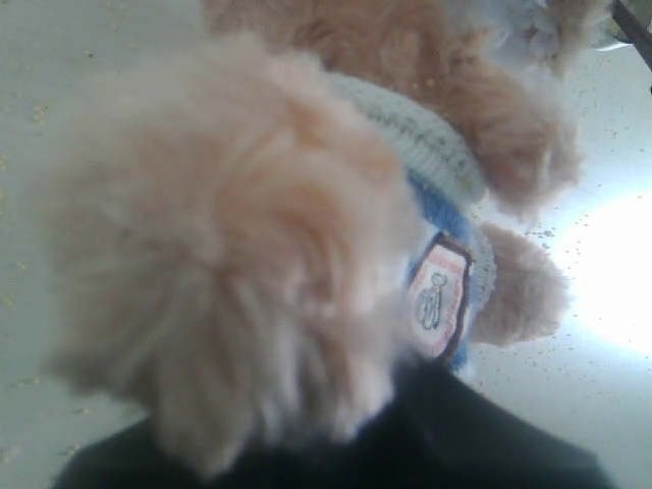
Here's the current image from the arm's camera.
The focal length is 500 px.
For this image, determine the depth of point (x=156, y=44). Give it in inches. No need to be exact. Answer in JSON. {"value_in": 8}
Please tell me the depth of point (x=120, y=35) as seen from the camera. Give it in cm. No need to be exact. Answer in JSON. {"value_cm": 19}
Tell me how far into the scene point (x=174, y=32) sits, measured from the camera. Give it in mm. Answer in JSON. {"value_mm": 206}
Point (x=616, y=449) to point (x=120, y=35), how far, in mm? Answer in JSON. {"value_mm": 455}
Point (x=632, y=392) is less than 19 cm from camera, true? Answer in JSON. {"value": false}
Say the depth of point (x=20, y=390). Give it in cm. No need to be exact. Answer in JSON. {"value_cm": 17}
